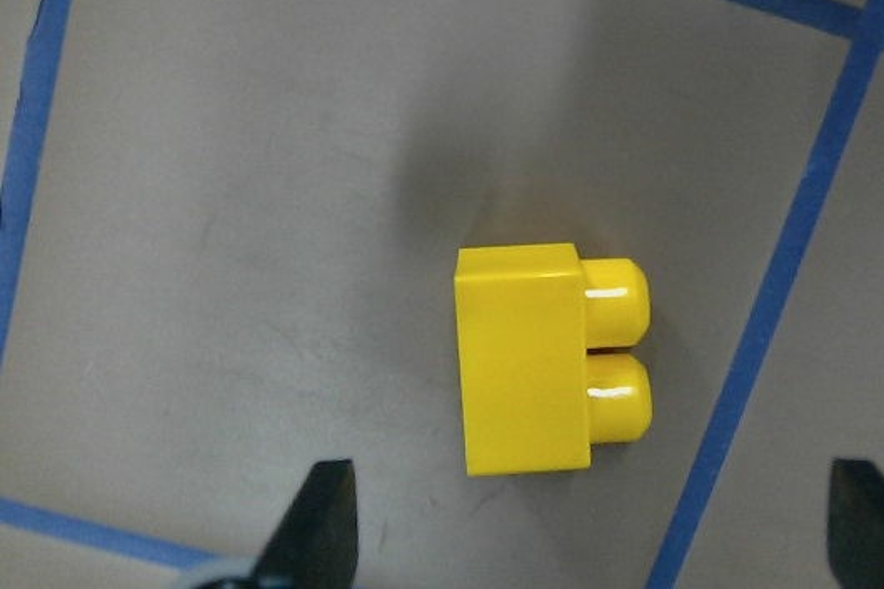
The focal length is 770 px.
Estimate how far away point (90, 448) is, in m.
0.256
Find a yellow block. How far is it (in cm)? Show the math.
Pixel: (536, 306)
Endpoints: (548, 245), (562, 468)
Apparent span = √((562 − 548)² + (468 − 245)²) = 223 px
True span ≈ 6.6 cm
Depth = focal length × true span ÷ apparent span = 770 × 6.6 ÷ 223 = 22.8 cm
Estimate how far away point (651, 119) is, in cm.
24.1
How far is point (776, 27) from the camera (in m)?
0.236
